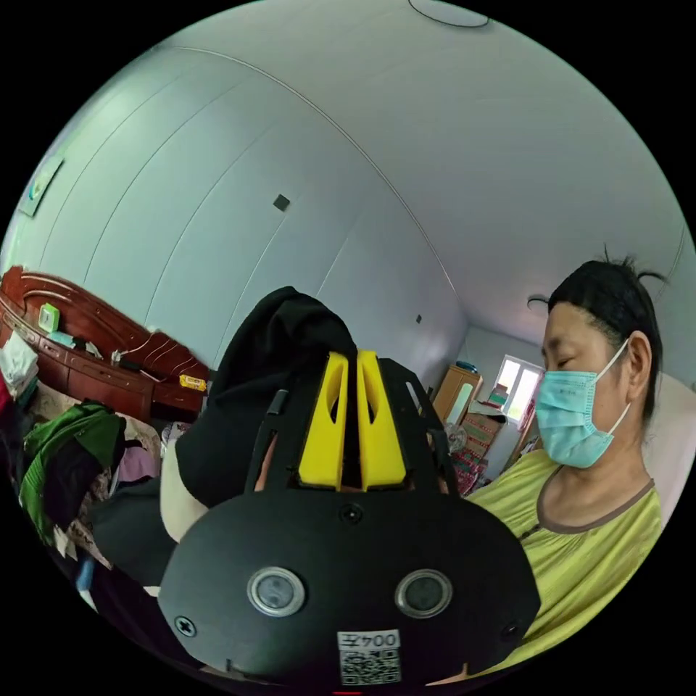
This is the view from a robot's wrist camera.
> Looking at this photo, what's the depth of point (349, 322) in feet? Roughly is fine.
7 ft
> How far from point (438, 403) is point (349, 322) in feet? Roughly is fine.
11 ft
> Please tell me the depth of point (438, 403) as seen from the camera. (in feet) Roughly is fine.
15 ft
